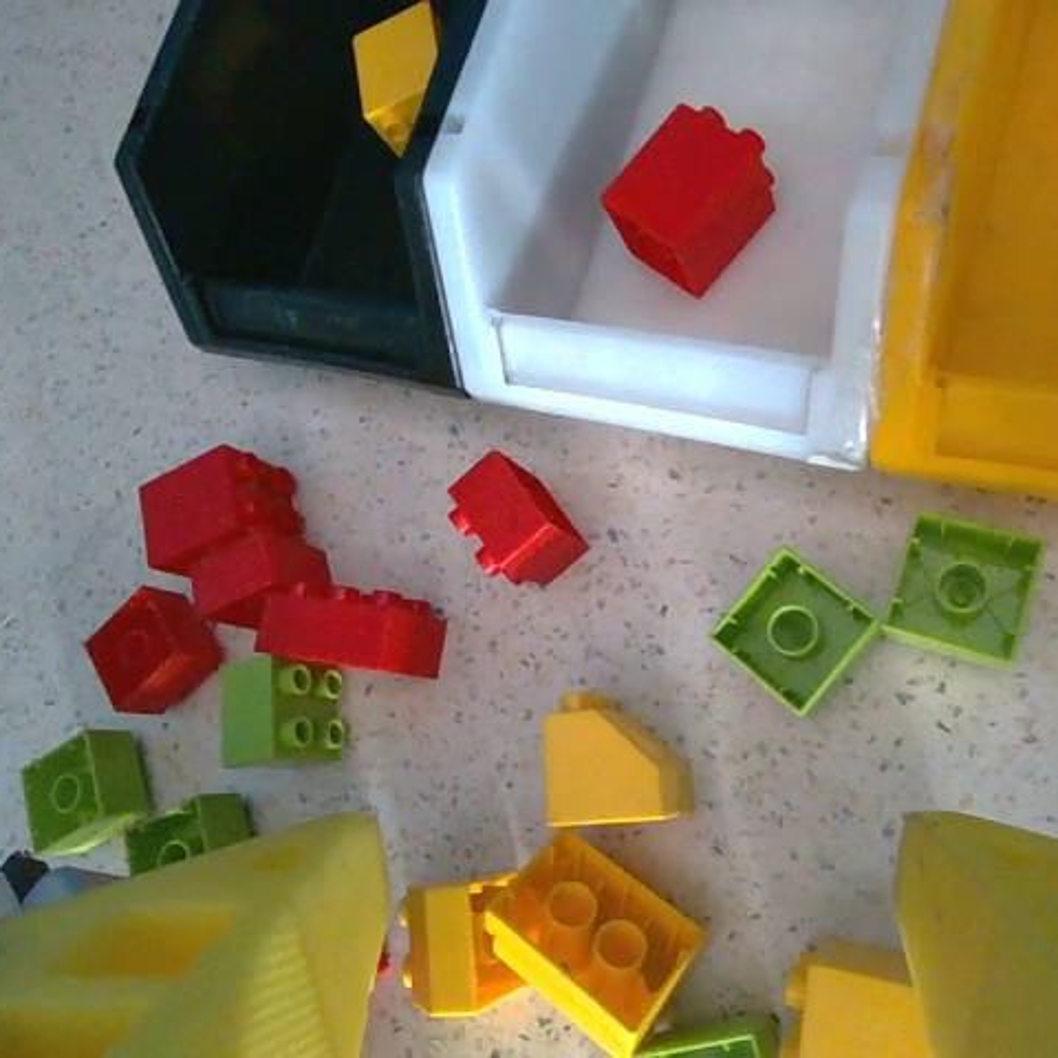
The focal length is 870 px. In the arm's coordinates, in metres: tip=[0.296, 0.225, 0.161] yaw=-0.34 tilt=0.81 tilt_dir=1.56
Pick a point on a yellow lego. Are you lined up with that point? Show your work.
Yellow lego: at (611, 772)
Spot straight below the gripper: (819, 822)
Gap right in the picture ~ -0.047 m
Gap up in the picture ~ 0.013 m
Picture right, in the arm's axes = (cos(yaw), sin(yaw)) = (cos(-0.34), sin(-0.34)) = (0.943, -0.333)
Picture up, in the arm's axes = (-sin(yaw), cos(yaw)) = (0.333, 0.943)
Move = gap right * picture right + gap up * picture up = -0.047 * (0.943, -0.333) + 0.013 * (0.333, 0.943) = (-0.040, 0.028) m
New position = tip + move = (0.296, 0.225) + (-0.040, 0.028) = (0.256, 0.253) m
Length of the move = sqrt((-0.040)**2 + 0.028**2) = 0.049 m
Lined up (within 0.02 m)? 0.049 >= 0.02, so no
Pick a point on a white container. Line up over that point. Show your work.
White container: at (567, 329)
Spot straight below the gripper: (819, 822)
Gap right in the picture ~ -0.053 m
Gap up in the picture ~ 0.131 m
Picture right, in the arm's axes = (cos(yaw), sin(yaw)) = (cos(-0.34), sin(-0.34)) = (0.943, -0.333)
Picture up, in the arm's axes = (-sin(yaw), cos(yaw)) = (0.333, 0.943)
Move = gap right * picture right + gap up * picture up = -0.053 * (0.943, -0.333) + 0.131 * (0.333, 0.943) = (-0.006, 0.141) m
New position = tip + move = (0.296, 0.225) + (-0.006, 0.141) = (0.290, 0.366) m
Length of the move = sqrt((-0.006)**2 + 0.141**2) = 0.141 m
Lined up already (within 0.02 m)? 0.141 >= 0.02, so no
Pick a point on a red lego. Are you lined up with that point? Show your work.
Red lego: at (691, 199)
Spot straight below the gripper: (819, 822)
Gap right in the picture ~ -0.019 m
Gap up in the picture ~ 0.171 m
Picture right, in the arm's axes = (cos(yaw), sin(yaw)) = (cos(-0.34), sin(-0.34)) = (0.943, -0.333)
Picture up, in the arm's axes = (-sin(yaw), cos(yaw)) = (0.333, 0.943)
Move = gap right * picture right + gap up * picture up = -0.019 * (0.943, -0.333) + 0.171 * (0.333, 0.943) = (0.039, 0.168) m
New position = tip + move = (0.296, 0.225) + (0.039, 0.168) = (0.335, 0.393) m
Length of the move = sqrt(0.039**2 + 0.168**2) = 0.172 m
Lined up (within 0.02 m)? 0.172 >= 0.02, so no
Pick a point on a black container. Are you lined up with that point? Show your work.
Black container: at (283, 221)
Spot straight below the gripper: (819, 822)
Gap right in the picture ~ -0.179 m
Gap up in the picture ~ 0.213 m
Picture right, in the arm's axes = (cos(yaw), sin(yaw)) = (cos(-0.34), sin(-0.34)) = (0.943, -0.333)
Picture up, in the arm's axes = (-sin(yaw), cos(yaw)) = (0.333, 0.943)
Move = gap right * picture right + gap up * picture up = -0.179 * (0.943, -0.333) + 0.213 * (0.333, 0.943) = (-0.098, 0.260) m
New position = tip + move = (0.296, 0.225) + (-0.098, 0.260) = (0.198, 0.485) m
Length of the move = sqrt((-0.098)**2 + 0.260**2) = 0.278 m
Lined up (within 0.02 m)? 0.278 >= 0.02, so no
